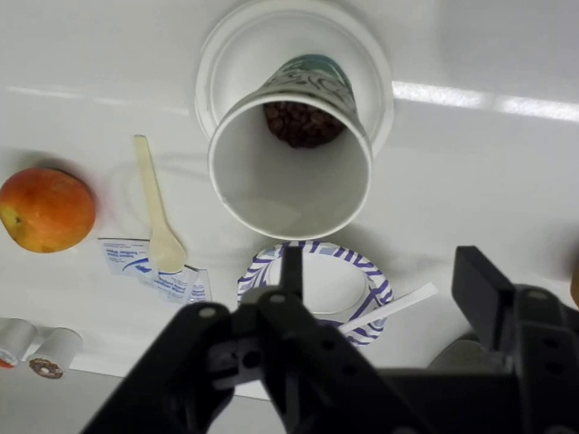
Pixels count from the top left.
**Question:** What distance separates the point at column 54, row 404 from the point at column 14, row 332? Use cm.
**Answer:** Straight line: 11.5 cm.

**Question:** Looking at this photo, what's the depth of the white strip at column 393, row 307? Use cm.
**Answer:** I'd say 40.5 cm.

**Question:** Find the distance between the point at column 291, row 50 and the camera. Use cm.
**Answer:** 31.6 cm from the camera.

